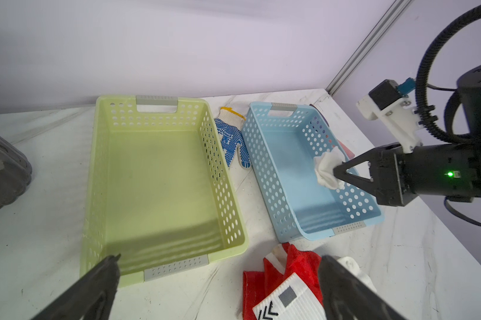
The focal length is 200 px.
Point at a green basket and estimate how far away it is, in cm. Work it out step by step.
Location: (101, 194)
Endpoints: (163, 276), (173, 98)
Span in the image = √((173 − 163)² + (276 − 98)²) = 178 px
Actual span ≈ 29.6 cm
Depth = focal length × actual span / span in the image = 200 × 29.6 / 178 = 33.3 cm
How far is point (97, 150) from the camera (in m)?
0.311
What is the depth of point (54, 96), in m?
0.425
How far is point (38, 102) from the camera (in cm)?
42.1
